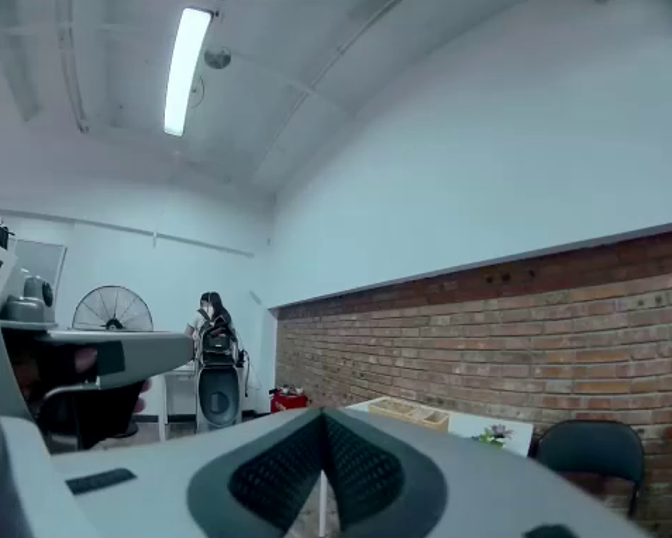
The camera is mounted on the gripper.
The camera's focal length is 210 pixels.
Q: Does the camera see the box at (410, 409) at a greater distance than the point at (402, 337)? Return a boolean.
A: false
Q: how far away is the point at (313, 159) from the camera in this shot
Give it in metres.
A: It's roughly 2.27m from the lens.
Q: Based on this photo, what's the distance between the point at (402, 337) and the box at (410, 409)? Give it in metres.
A: 0.49m or so.
Q: How far back from the lens is the point at (289, 361)? Give it in metres.
A: About 2.08m from the camera.
Q: Estimate the distance from the camera to the point at (276, 282). Give it in metres.
A: Looks like 2.35m.
Q: Tell me whether the point at (330, 245) is closer to the camera than the point at (173, 266). Return a boolean.
A: true
Q: I'd like the distance from the camera to the point at (182, 151). Give it in metres.
A: 2.07m or so.
Q: The point at (173, 266) to the point at (330, 245), how far? Give it in metres.
A: It comes to 1.76m.
